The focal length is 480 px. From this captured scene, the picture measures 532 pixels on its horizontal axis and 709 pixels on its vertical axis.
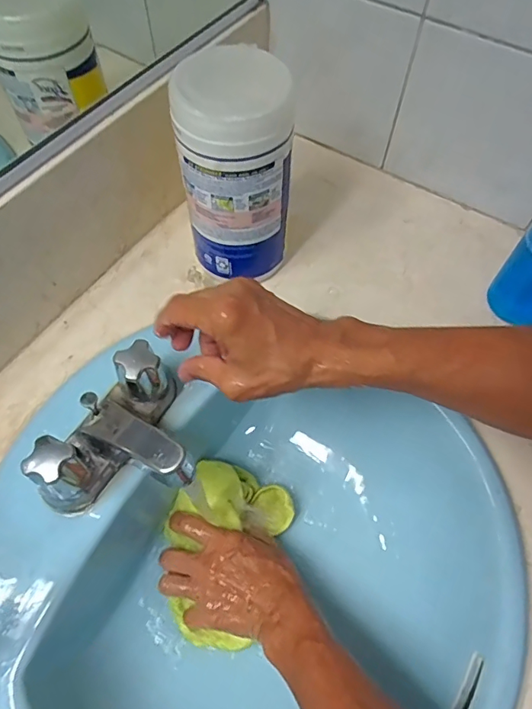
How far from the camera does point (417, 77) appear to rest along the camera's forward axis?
0.537m

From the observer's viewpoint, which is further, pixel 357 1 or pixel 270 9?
pixel 270 9

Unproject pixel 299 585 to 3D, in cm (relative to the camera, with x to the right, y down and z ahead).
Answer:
(3.0, 20.6, 42.7)

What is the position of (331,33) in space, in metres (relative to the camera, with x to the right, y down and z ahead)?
(0.075, -0.366, 0.547)

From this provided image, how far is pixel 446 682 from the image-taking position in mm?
384

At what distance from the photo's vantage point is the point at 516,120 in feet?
1.690

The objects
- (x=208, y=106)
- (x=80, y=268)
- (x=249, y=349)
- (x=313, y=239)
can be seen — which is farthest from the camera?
(x=313, y=239)

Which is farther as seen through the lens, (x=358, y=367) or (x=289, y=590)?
(x=289, y=590)

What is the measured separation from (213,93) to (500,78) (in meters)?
0.310

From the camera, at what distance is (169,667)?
1.487 ft

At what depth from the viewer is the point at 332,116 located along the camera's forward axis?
62.9cm

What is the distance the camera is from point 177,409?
45.8 cm

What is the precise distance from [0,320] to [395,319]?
412 mm

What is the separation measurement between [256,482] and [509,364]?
322mm

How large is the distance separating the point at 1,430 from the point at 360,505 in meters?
0.373

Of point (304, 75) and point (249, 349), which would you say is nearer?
point (249, 349)

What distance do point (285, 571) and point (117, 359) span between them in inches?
9.60

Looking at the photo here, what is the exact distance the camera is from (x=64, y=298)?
52.0cm

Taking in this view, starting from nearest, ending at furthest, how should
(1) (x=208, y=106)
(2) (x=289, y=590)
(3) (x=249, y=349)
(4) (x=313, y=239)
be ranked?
1. (3) (x=249, y=349)
2. (1) (x=208, y=106)
3. (2) (x=289, y=590)
4. (4) (x=313, y=239)

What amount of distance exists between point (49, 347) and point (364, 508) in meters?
0.378

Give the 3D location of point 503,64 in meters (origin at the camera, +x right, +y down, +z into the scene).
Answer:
(0.237, -0.290, 0.478)

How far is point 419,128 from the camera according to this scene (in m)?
0.581

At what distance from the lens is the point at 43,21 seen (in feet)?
1.500
